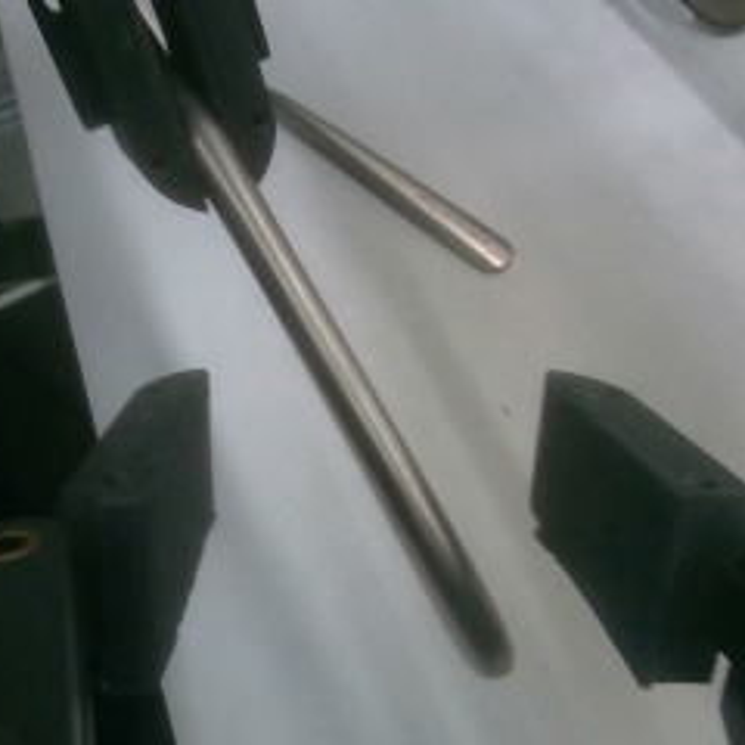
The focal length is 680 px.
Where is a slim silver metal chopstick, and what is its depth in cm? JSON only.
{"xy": [265, 256], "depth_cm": 11.2}
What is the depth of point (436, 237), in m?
0.222
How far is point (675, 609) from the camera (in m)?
0.070
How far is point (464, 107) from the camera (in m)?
0.250
